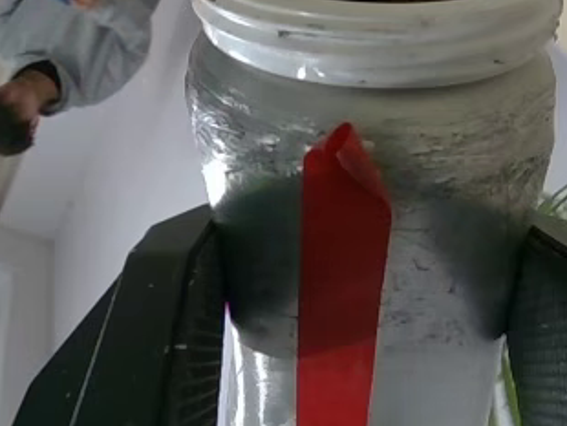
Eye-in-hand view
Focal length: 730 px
How far is the surface at (498, 251) from where the picture was taken? Round it.
=> 0.08 m
How far is the surface at (403, 110) from where the picture was taken? Round it.
=> 0.07 m
How far is the surface at (417, 95) from where the picture was taken? Round it.
=> 0.07 m
How far is the surface at (116, 326) from where the picture was taken? Round it.
=> 0.07 m
How far is the surface at (304, 271) from where the picture was taken? Round it.
=> 0.08 m
How far is the surface at (357, 291) from where the picture was taken? Round it.
=> 0.08 m
Distance of the surface at (319, 233) from the lens? Round it.
=> 0.08 m
The surface at (498, 251) and the surface at (403, 110): distance? Round it.
=> 0.02 m
